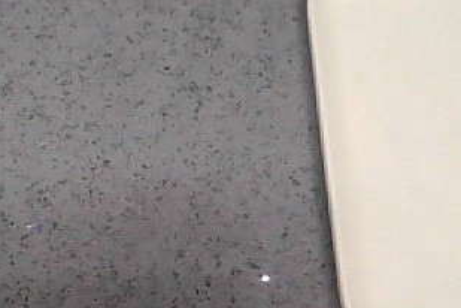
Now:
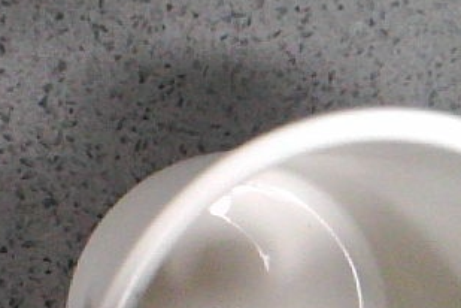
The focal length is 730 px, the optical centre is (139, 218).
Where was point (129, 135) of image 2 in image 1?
out of view
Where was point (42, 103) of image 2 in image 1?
out of view
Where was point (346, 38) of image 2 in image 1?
out of view
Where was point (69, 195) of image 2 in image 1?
out of view
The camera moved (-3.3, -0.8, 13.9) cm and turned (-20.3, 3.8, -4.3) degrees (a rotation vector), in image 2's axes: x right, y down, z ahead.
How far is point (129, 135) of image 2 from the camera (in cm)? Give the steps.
Same point in image 1: out of view, so can't triangulate
Estimated depth ≈ 19.0 cm
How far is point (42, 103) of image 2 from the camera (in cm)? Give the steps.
Same point in image 1: out of view, so can't triangulate
Estimated depth ≈ 18.6 cm
